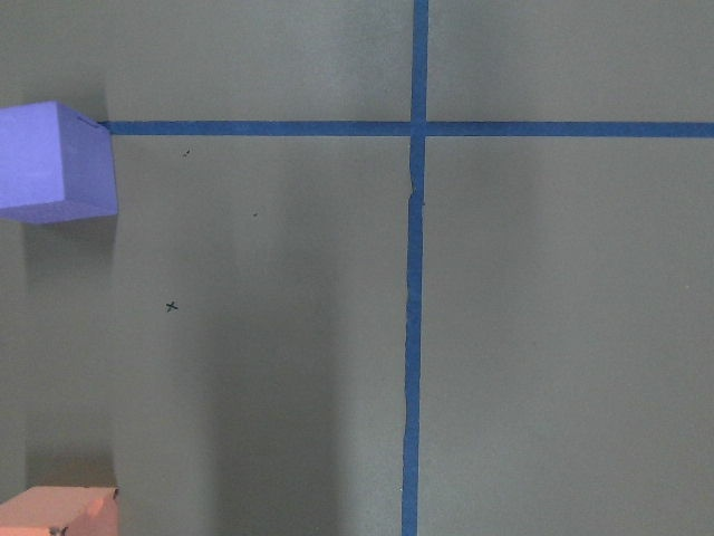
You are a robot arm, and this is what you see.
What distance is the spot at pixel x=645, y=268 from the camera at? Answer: 33.9 cm
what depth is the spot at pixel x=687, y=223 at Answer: 33.9 cm
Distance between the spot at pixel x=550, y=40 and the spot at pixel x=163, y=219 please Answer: 29.0 cm
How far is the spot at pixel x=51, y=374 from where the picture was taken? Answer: 35.5 cm
